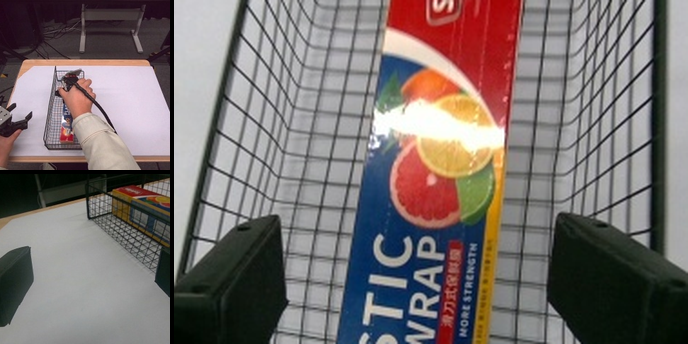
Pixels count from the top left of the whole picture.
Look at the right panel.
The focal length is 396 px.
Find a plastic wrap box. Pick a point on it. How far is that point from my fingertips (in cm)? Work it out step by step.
Where the fingertips would meet: at (415, 241), depth ≈ 11.2 cm
Plastic wrap box: at (436, 219), depth ≈ 13.8 cm
Forward = object depth - fingertip depth = 13.8 - 11.2 = 2.6 cm
Right of the fingertips ≈ 1.0 cm
Down from the fingertips ≈ -0.6 cm
Total distance = √(forward² + right² + down²) = √(2.6² + 1.0² + (-0.6)²) = 2.8 cm
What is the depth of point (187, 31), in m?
0.243
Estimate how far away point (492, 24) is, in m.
0.148
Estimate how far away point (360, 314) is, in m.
0.137
